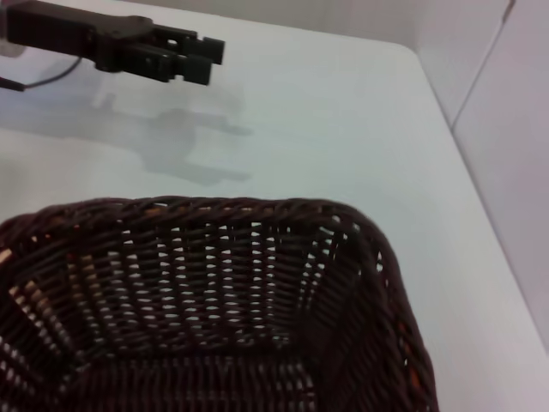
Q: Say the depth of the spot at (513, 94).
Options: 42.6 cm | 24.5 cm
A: 42.6 cm
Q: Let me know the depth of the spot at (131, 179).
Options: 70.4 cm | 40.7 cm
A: 40.7 cm
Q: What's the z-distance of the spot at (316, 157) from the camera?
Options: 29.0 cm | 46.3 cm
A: 46.3 cm
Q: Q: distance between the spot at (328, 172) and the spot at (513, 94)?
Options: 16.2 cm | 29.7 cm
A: 16.2 cm
